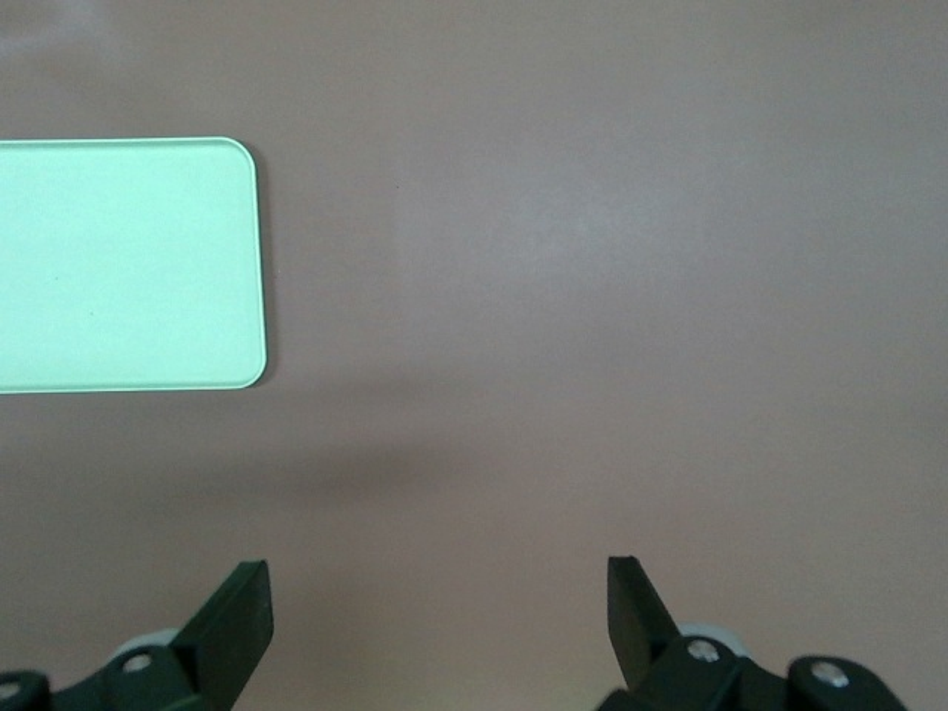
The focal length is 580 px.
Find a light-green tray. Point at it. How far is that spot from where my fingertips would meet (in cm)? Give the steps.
Where the fingertips would meet: pixel (439, 566), depth ≈ 16.4 cm
Light-green tray: pixel (134, 285), depth ≈ 61.5 cm
Ahead = object depth - fingertip depth = 61.5 - 16.4 = 45.1 cm
Right of the fingertips ≈ -36.1 cm
Down from the fingertips ≈ -13.8 cm
Total distance = √(ahead² + right² + down²) = √(45.1² + (-36.1)² + (-13.8)²) = 59.4 cm
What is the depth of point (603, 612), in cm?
66.6
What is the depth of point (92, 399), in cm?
63.4
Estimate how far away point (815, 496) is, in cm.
65.2
